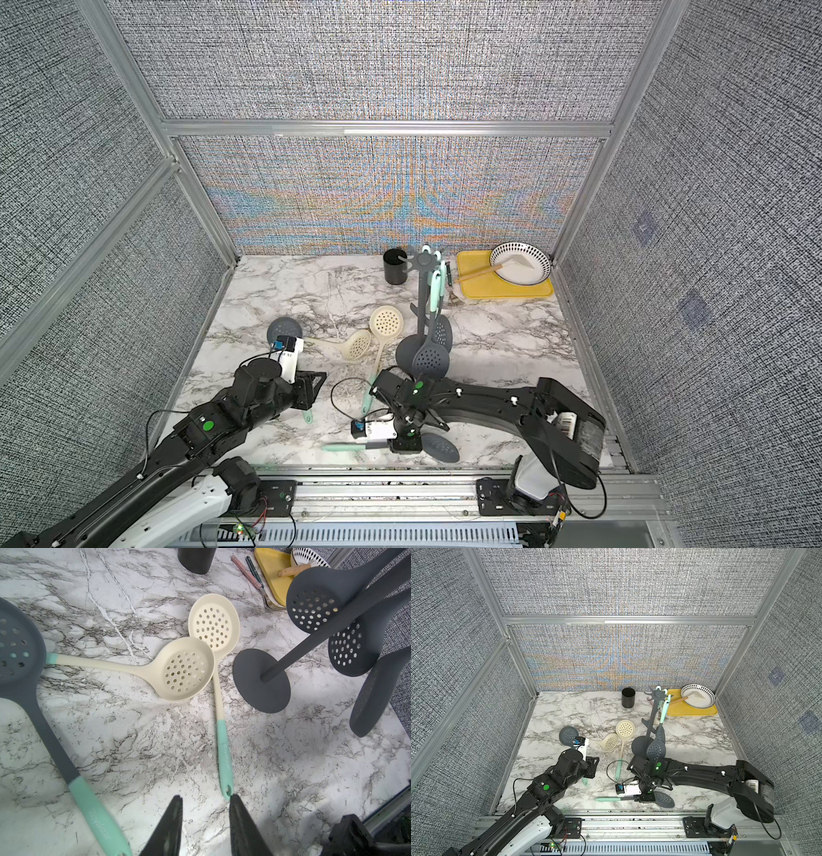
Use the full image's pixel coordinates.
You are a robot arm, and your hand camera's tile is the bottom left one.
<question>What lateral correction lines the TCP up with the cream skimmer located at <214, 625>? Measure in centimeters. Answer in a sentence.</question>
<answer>The TCP must translate sideways to align with the cream skimmer located at <214, 625>, by 2.1 centimeters right.</answer>
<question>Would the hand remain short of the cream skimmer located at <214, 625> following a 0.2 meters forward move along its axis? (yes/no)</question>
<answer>yes</answer>
